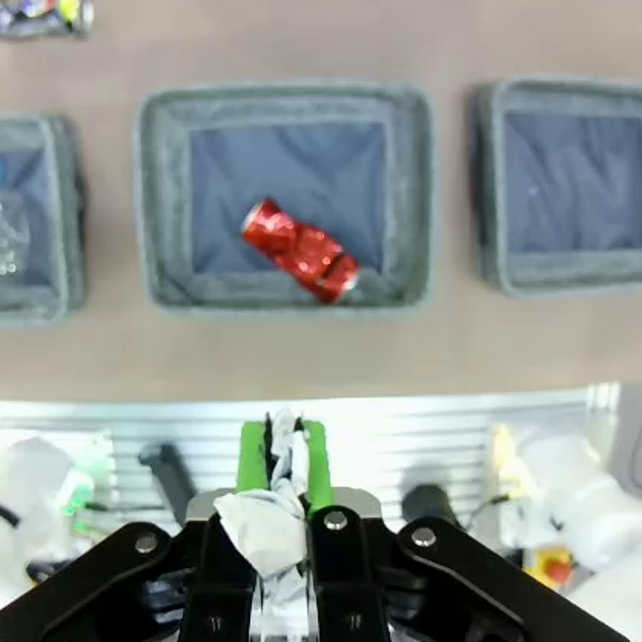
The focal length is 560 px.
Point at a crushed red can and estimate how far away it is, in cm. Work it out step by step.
Location: (300, 248)
Endpoints: (252, 209), (350, 288)
Size in pixels = √((350 − 252)² + (288 − 209)²) = 126 px
Actual size ≈ 12.6 cm
Depth = focal length × actual size ÷ size in pixels = 560 × 12.6 ÷ 126 = 56.0 cm
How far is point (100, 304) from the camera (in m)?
0.629
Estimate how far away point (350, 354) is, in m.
0.629
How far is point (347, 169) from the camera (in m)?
0.577
